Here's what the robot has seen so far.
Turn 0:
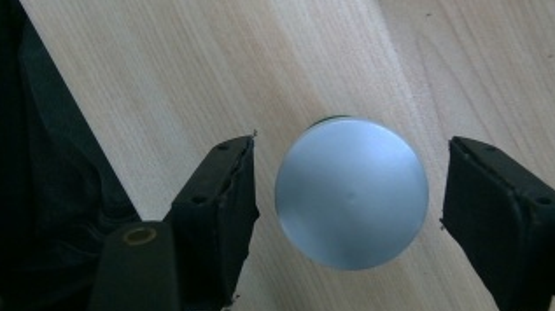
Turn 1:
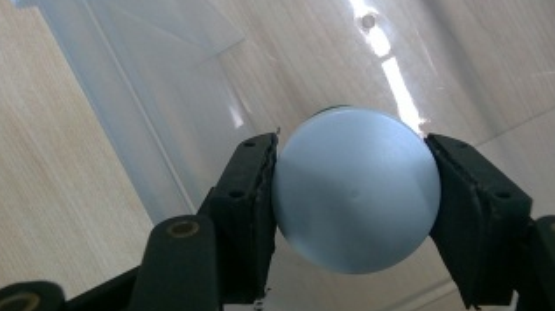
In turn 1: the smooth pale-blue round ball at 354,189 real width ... 3.8 cm
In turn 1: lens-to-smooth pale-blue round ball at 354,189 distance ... 8.4 cm
